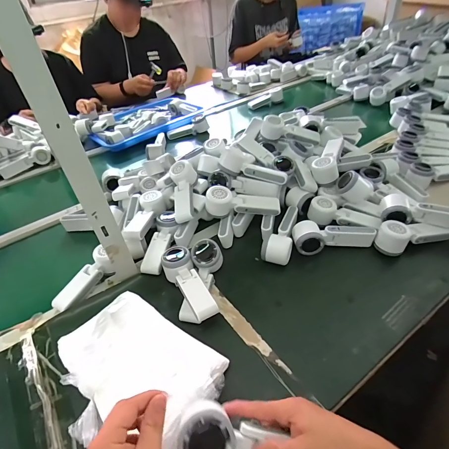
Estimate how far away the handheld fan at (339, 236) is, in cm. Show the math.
Edge pixels: (292, 236), (375, 236)
Real size ≈ 17.8 cm
Size in pixels = 375 − 292 = 83 px
Focal length ≈ 300 px
Distance = focal length × real size ÷ size in pixels = 300 × 17.8 ÷ 83 = 64.3 cm
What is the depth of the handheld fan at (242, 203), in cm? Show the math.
Edge pixels: (205, 201), (279, 201)
Real size ≈ 16.8 cm
Size in pixels = 279 − 205 = 74 px
Distance = focal length × real size ÷ size in pixels = 300 × 16.8 ÷ 74 = 68.1 cm
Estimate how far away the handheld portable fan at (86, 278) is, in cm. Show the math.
Edge pixels: (106, 253), (58, 312)
Real size ≈ 15.3 cm
Size in pixels = √((106 − 58)² + (312 − 253)²) = 76 px
Distance = focal length × real size ÷ size in pixels = 300 × 15.3 ÷ 76 = 60.4 cm
